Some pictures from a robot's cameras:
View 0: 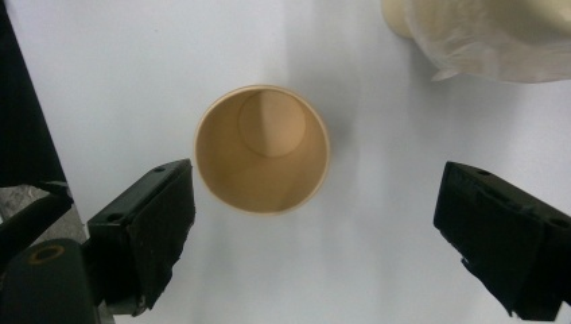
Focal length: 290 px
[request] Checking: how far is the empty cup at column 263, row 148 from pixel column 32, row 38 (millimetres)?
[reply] 191
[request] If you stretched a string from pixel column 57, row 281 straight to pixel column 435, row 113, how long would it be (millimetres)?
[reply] 238
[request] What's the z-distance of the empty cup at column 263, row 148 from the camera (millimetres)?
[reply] 236
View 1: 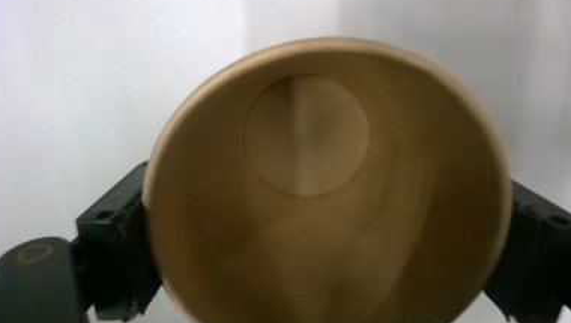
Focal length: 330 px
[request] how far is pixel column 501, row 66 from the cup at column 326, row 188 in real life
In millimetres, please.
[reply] 84
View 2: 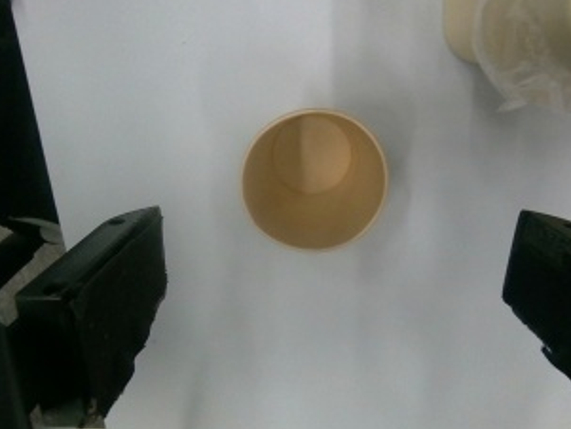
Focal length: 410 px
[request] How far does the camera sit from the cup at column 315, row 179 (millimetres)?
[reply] 281
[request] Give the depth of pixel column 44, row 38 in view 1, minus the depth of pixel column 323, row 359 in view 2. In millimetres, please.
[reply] -195
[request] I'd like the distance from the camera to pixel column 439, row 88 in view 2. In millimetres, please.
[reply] 259
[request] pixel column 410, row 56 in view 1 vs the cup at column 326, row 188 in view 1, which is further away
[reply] cup at column 326, row 188 in view 1
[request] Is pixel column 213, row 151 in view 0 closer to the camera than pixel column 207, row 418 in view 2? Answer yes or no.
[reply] yes
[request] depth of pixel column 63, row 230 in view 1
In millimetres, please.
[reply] 162
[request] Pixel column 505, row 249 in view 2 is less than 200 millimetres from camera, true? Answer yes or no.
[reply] no
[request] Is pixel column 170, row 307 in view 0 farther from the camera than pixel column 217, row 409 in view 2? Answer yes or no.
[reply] no
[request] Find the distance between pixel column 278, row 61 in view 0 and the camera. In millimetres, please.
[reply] 216
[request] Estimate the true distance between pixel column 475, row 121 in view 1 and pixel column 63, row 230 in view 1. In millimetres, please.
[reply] 186
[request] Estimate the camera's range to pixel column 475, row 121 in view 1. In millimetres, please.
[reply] 50
